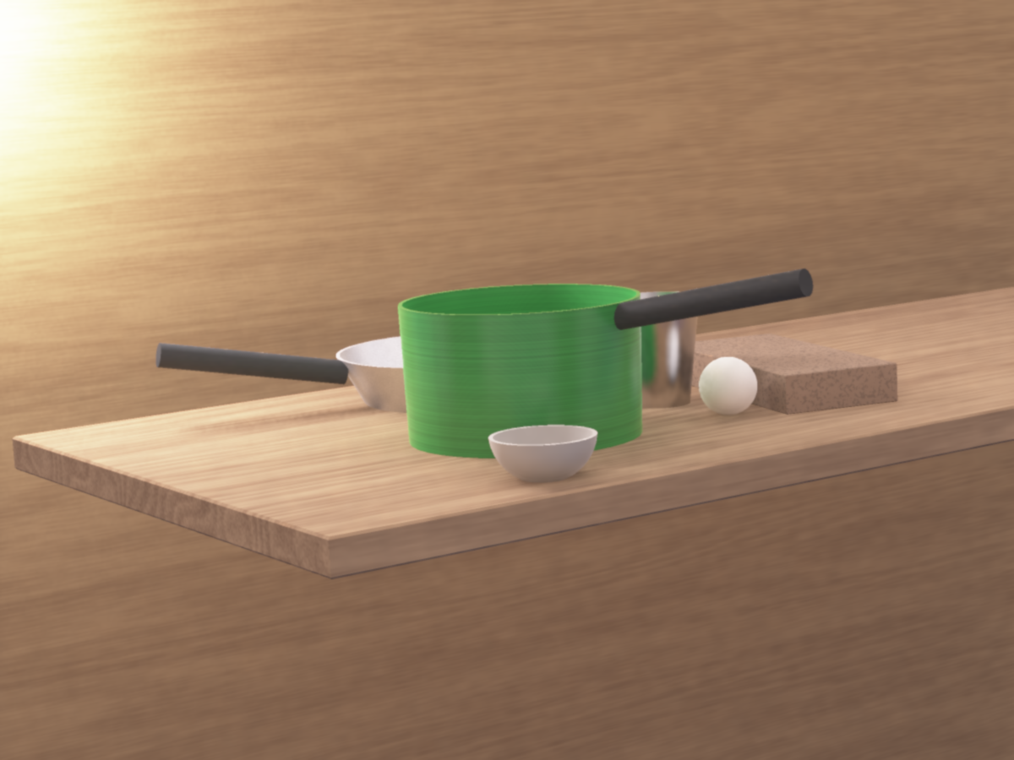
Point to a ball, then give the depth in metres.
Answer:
(727, 386), 1.884 metres

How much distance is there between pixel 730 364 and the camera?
1.892 meters

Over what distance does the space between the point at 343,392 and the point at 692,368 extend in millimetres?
360

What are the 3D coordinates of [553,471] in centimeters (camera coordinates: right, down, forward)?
(3.4, 6.8, 165.2)

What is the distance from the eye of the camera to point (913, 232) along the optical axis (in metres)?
2.856

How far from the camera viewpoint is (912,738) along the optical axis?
9.673ft

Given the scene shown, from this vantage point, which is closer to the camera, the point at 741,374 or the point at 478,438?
the point at 478,438

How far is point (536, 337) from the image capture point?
1749 mm

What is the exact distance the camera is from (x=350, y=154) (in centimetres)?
237.9

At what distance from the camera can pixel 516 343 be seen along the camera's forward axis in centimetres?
174.9

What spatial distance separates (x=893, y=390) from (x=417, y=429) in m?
0.424

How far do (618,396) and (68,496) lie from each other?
0.697 m

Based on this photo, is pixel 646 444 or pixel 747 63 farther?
pixel 747 63

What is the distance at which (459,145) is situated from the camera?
2456 millimetres

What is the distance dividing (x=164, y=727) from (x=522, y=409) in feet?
2.476

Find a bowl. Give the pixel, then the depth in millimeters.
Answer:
(543,451), 1640 millimeters

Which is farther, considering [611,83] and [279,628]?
[611,83]

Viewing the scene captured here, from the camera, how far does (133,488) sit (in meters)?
1.777

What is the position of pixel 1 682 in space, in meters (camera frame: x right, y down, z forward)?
(-0.501, 0.300, 2.216)
